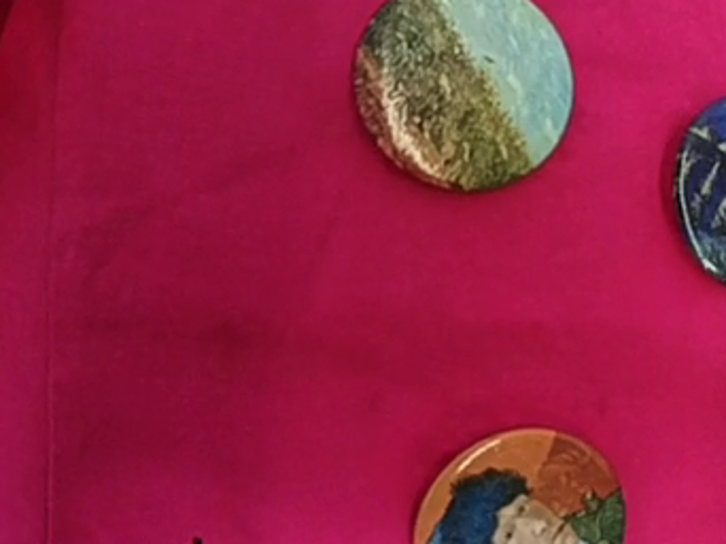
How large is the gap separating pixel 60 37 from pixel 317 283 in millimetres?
73

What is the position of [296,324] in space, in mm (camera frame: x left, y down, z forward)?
(13, 10, 135)

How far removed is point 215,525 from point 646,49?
0.13 meters

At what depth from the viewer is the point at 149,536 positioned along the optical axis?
13.1 cm

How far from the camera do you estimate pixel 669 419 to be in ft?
0.45

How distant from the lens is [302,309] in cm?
13.5

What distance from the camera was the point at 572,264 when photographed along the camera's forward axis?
5.41 inches

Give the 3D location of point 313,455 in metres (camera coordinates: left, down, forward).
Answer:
(0.010, 0.035, 0.134)

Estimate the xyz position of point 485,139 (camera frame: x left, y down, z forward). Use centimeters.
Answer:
(-2.3, -2.5, 13.4)

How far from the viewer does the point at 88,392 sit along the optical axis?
132mm

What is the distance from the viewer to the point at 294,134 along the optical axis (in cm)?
13.5

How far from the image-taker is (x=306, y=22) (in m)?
0.14

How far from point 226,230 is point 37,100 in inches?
1.89

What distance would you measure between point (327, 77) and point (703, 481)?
4.53 inches

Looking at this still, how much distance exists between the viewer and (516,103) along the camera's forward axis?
134 mm

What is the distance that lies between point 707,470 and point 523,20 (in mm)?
103

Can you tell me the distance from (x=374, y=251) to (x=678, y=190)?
0.06 m

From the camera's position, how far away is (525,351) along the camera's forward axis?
0.448 feet
